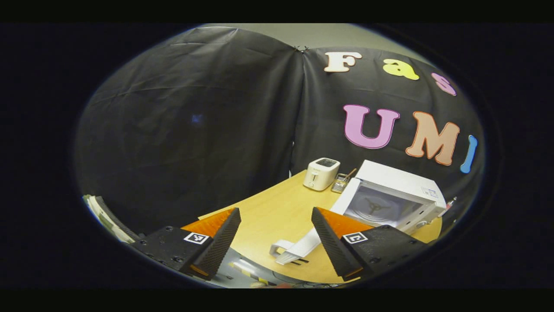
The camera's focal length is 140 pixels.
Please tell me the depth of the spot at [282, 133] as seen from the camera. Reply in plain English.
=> Approximately 823 mm.
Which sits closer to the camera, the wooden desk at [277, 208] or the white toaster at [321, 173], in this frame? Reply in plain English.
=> Closer: the wooden desk
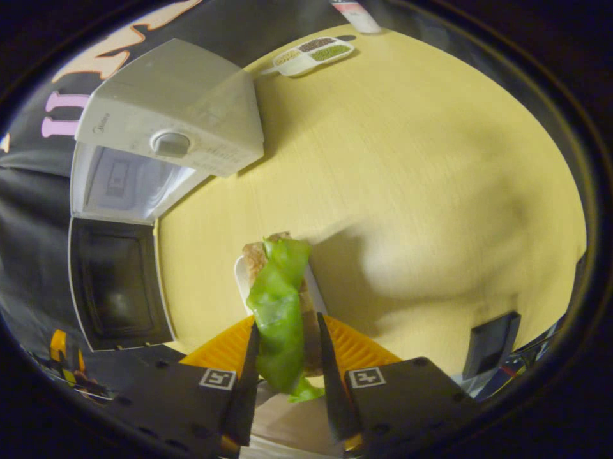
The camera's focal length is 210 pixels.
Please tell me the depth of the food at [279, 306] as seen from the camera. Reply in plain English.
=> Approximately 110 mm.
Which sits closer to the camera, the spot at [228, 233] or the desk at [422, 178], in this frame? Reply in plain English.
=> Closer: the desk at [422, 178]
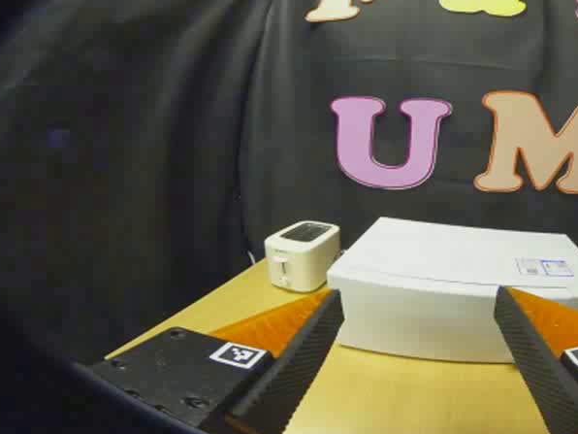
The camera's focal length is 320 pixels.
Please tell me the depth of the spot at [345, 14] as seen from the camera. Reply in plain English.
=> Approximately 671 mm.
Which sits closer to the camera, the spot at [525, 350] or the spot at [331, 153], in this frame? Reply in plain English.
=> Closer: the spot at [525, 350]
